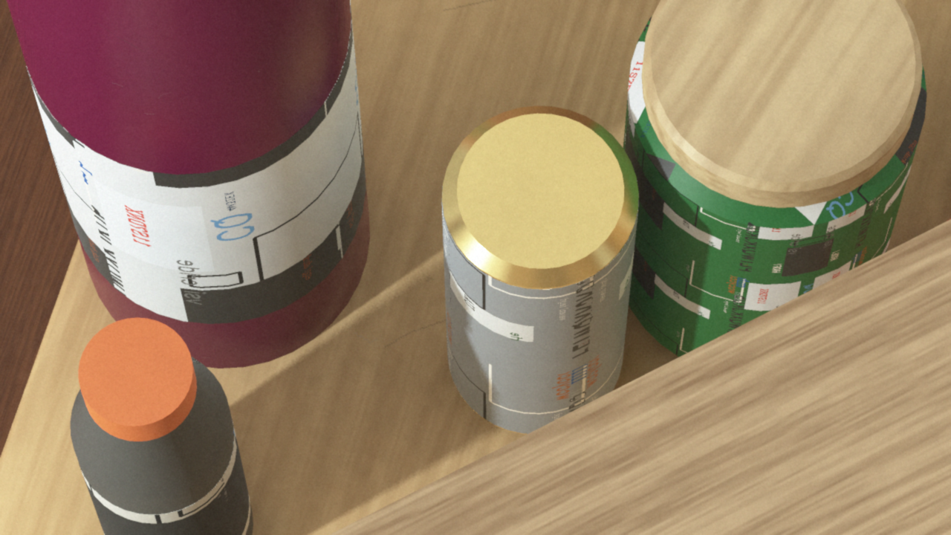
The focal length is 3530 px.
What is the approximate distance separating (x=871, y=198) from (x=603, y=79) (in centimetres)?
17.1

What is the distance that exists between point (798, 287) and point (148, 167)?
19.3cm

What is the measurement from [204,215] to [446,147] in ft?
0.518

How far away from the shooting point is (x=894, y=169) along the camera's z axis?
3.128 ft

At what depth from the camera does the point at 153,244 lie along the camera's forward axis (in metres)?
0.979

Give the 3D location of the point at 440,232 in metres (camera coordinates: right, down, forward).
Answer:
(-0.011, -0.011, 1.086)

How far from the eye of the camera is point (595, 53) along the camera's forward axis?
3.633 feet

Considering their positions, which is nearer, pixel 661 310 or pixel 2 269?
pixel 661 310

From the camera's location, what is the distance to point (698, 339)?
41.07 inches

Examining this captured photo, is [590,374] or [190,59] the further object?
[590,374]

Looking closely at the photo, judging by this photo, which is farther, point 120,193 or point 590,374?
point 590,374

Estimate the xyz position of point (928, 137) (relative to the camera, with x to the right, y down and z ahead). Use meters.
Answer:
(0.141, -0.041, 1.097)

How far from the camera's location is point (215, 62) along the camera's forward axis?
0.864 metres

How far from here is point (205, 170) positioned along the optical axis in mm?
924

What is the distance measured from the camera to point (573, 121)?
3.128 feet

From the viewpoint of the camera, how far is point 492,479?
0.717m

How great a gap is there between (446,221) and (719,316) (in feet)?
0.360
